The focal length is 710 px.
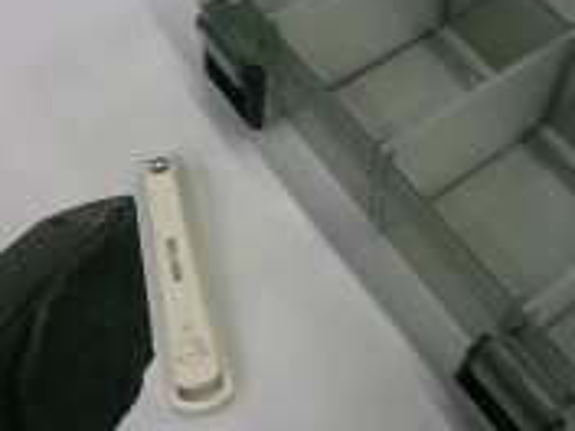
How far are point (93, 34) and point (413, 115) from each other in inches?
4.21

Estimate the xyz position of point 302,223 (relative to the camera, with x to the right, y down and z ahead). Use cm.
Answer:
(0.5, 0.2, 20.2)

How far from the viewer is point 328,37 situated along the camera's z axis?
0.201 m

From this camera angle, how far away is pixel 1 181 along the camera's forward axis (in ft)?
0.710

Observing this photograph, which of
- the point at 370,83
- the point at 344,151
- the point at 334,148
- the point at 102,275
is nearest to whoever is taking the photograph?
the point at 102,275

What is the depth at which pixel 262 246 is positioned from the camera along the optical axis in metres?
0.200

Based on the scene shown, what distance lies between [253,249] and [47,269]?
11.8 centimetres

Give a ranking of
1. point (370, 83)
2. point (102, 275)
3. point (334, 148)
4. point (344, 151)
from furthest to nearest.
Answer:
1. point (370, 83)
2. point (334, 148)
3. point (344, 151)
4. point (102, 275)

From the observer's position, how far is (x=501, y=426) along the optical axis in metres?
0.161

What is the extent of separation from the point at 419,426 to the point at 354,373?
21 mm

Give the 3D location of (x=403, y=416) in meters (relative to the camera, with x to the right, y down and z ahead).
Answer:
(0.029, 0.051, 0.174)

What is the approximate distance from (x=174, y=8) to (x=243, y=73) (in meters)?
0.063

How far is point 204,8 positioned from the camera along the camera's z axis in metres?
0.197

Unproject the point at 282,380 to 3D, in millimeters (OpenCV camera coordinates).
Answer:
(-1, 42, 181)

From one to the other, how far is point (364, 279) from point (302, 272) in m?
0.017

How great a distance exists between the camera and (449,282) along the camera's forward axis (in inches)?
6.52

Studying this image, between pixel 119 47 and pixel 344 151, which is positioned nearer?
pixel 344 151

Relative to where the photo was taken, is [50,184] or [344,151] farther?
[50,184]

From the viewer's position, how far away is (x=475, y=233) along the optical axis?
19.5 centimetres

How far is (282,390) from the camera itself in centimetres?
18.0

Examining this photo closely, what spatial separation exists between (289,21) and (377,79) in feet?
0.150

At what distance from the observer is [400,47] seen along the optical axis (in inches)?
8.90
